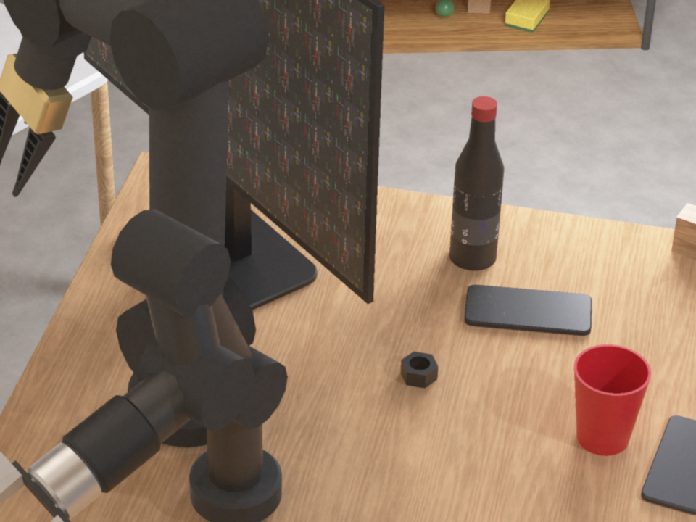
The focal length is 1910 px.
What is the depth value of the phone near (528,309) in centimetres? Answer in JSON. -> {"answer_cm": 232}
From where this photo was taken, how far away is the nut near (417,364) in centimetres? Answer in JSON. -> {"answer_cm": 224}
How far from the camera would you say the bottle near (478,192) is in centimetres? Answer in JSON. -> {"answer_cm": 232}
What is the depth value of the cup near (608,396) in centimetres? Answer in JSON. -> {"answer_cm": 207}
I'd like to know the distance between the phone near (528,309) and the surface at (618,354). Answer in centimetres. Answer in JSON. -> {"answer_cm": 21}
